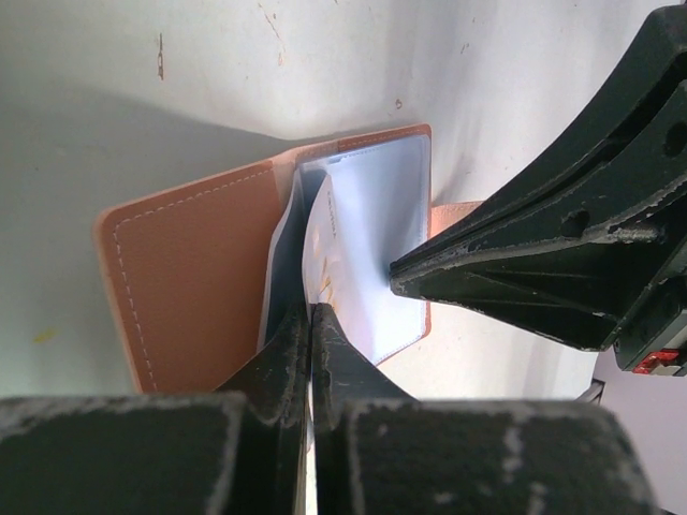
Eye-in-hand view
Q: From the point at (622, 377), how far is the point at (291, 304), in meters?
A: Around 0.685 m, point to point.
Q: The point at (291, 304) nearer to the lens than the point at (10, 58)? Answer yes or no.
A: no
Q: I want to know how far the point at (102, 53) is from the camera. (in meters)
A: Depth: 0.104 m.
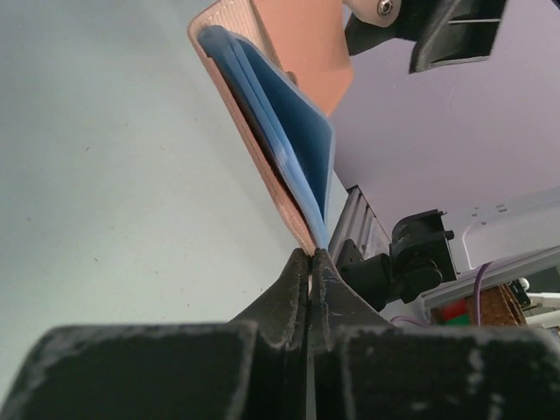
Q: From the point at (434, 316), how far is the point at (488, 17), in meters?
A: Around 0.708 m, point to point.
Q: The point at (234, 374) nearer to the lens than the point at (434, 316)? Answer yes or no.
A: yes
Q: I want to know how far the point at (34, 64) is from the camera. (in meters)
A: Depth: 0.265 m.
